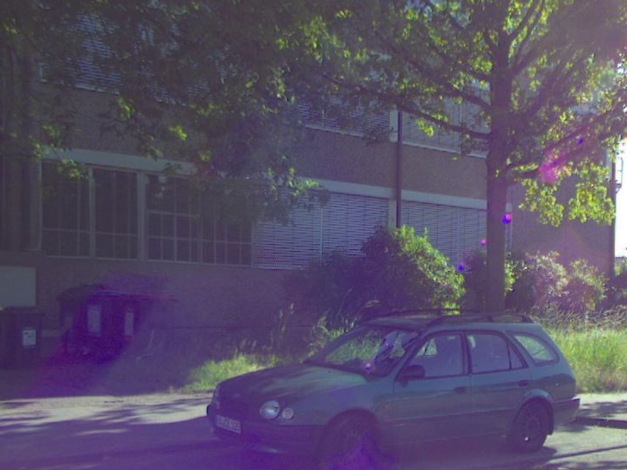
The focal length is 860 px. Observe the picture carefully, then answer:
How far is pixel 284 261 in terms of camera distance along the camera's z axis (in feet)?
76.3

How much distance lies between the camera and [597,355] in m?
15.4

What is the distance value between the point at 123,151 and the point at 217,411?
44.7 feet

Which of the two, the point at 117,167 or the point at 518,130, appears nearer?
the point at 518,130

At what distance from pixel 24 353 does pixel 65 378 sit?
2665 millimetres

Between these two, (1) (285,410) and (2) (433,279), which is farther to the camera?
(2) (433,279)

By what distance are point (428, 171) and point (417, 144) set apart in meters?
0.85

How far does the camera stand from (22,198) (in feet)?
63.7

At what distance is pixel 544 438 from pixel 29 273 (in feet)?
34.3

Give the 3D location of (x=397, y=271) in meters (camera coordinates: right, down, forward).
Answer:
(1.80, 0.74, 17.99)

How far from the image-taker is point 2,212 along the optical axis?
19651 mm

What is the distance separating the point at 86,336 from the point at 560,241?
703 inches

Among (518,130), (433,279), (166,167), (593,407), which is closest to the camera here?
(166,167)

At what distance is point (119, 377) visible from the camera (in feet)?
43.5

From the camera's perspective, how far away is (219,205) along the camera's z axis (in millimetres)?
10113

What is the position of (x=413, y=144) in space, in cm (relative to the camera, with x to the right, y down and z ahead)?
(305, -261, 2585)

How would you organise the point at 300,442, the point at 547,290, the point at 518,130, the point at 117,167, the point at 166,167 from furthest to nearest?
the point at 547,290 → the point at 117,167 → the point at 518,130 → the point at 166,167 → the point at 300,442

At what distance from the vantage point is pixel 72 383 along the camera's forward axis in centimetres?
1280

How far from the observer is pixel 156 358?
14.2 m

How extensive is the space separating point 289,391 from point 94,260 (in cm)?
1358

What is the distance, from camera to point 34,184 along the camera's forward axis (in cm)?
1962

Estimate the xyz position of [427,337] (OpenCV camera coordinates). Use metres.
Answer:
(1.15, 0.99, 8.43)

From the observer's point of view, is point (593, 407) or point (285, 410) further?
point (593, 407)
